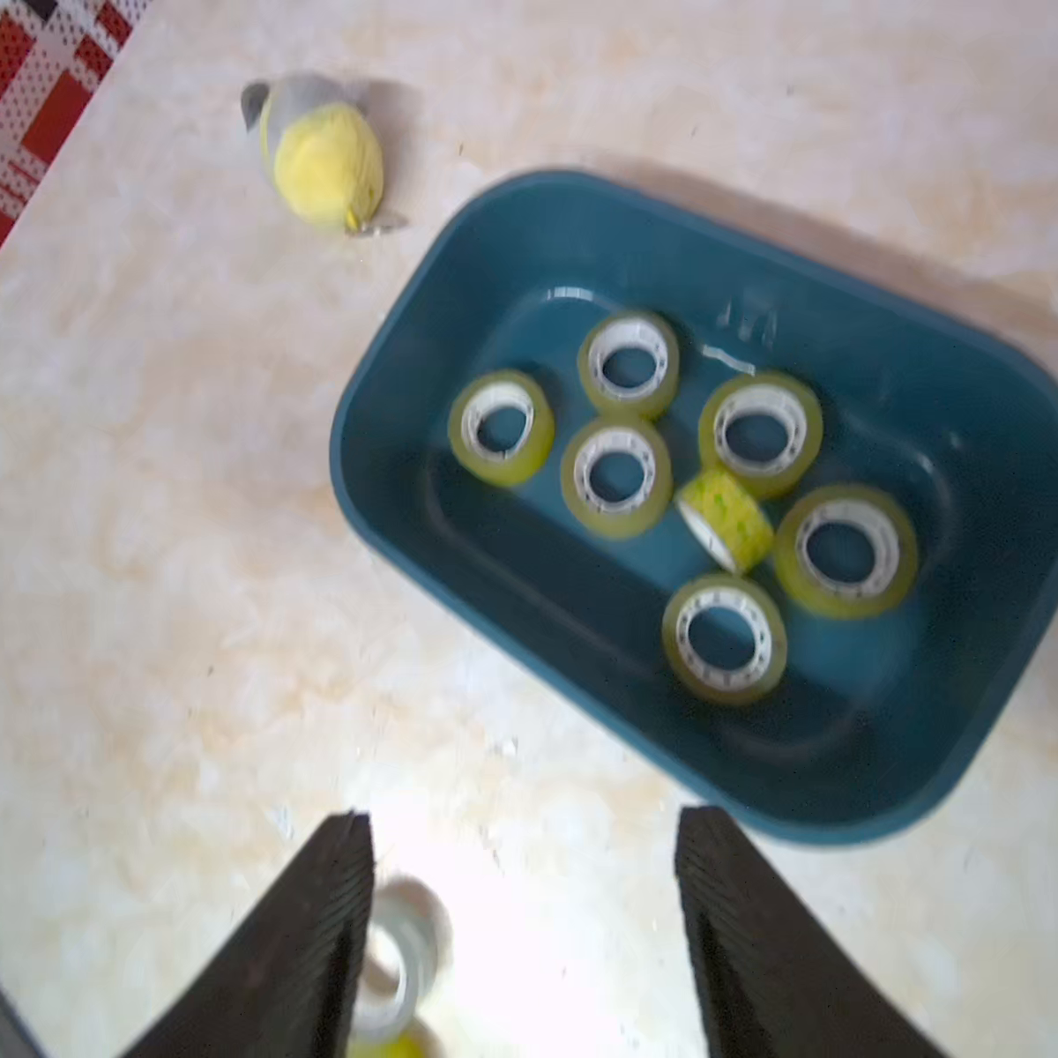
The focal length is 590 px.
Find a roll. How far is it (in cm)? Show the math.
Location: (496, 391)
Edges: (464, 389), (541, 466)
Span in the image = √((541 − 464)² + (466 − 389)²) = 109 px
Physical span ≈ 5.1 cm
Depth = focal length × physical span / span in the image = 590 × 5.1 / 109 = 27.6 cm
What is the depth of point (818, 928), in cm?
7.0
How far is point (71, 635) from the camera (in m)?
0.345
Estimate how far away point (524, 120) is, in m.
0.339
